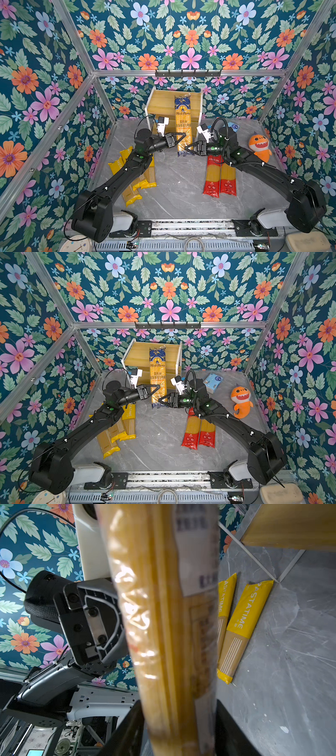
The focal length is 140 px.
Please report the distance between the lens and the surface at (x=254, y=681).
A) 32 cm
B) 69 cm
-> A)
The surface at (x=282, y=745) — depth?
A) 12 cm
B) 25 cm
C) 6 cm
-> B)
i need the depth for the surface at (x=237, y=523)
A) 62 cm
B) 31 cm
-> A)
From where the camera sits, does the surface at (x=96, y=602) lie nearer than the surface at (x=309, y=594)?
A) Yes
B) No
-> A)
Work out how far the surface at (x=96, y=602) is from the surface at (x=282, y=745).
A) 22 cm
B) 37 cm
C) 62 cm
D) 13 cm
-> B)
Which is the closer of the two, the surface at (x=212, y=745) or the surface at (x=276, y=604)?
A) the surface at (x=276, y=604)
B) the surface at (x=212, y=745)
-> B)
